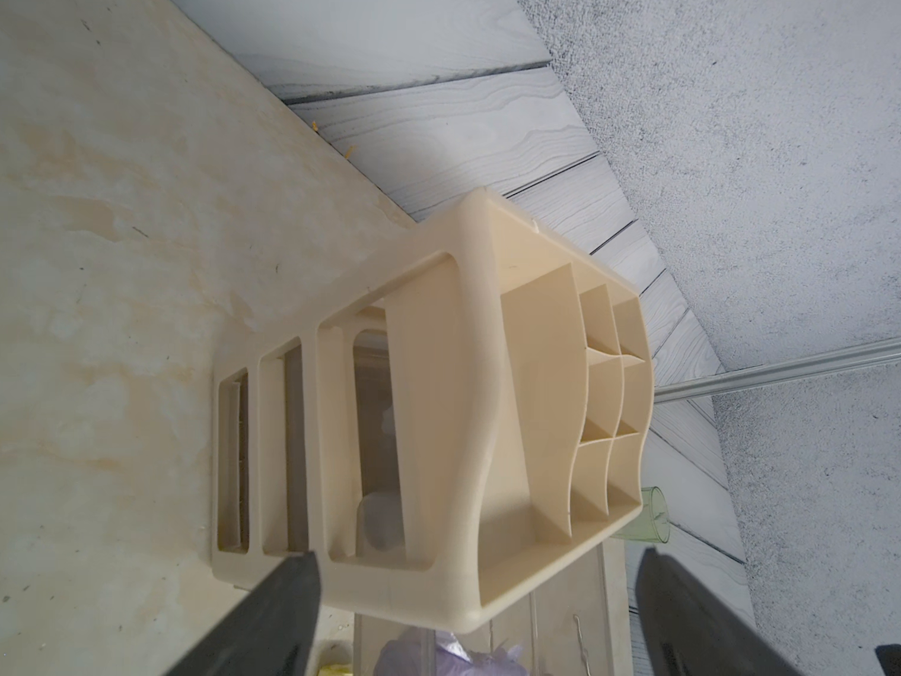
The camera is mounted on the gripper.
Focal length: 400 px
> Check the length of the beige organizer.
Approximately 35.3 cm
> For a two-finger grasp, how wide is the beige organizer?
Approximately 16.8 cm
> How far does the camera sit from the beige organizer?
Approximately 16.1 cm
